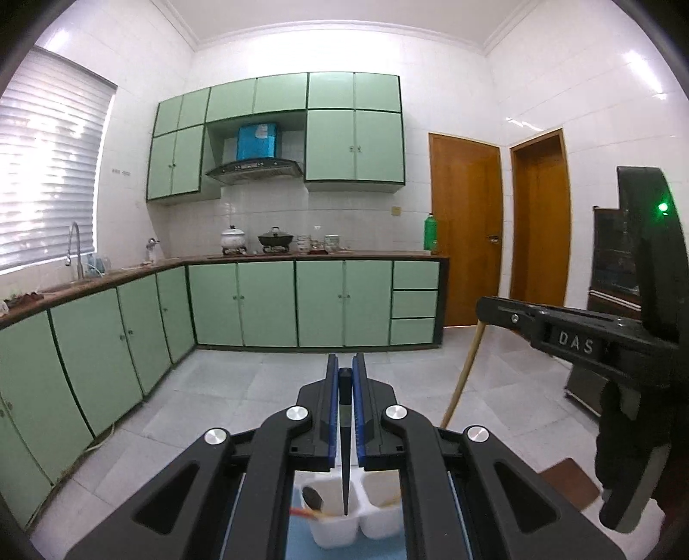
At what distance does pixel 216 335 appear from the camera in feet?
6.651

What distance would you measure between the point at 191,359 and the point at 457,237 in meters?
2.682

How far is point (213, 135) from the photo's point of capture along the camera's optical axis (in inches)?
74.54

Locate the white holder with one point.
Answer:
[336, 532]

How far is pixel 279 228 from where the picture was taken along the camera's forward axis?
235.6 centimetres

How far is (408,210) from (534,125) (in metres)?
1.672

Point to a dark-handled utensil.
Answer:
(345,443)

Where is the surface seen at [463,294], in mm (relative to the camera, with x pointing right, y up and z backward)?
(1252, -19, -2575)

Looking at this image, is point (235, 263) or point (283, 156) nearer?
point (235, 263)

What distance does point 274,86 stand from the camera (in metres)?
1.664

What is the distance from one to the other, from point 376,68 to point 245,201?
1975 mm

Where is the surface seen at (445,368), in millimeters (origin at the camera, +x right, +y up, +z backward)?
(746, -555, -1791)

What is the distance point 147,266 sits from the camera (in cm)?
148.2

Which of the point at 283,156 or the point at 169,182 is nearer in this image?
the point at 169,182

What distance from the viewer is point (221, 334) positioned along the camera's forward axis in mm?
2025

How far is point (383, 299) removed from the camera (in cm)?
199.9

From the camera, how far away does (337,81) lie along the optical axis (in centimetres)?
167.6

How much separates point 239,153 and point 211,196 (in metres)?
0.507

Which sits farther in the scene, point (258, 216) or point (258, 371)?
point (258, 216)
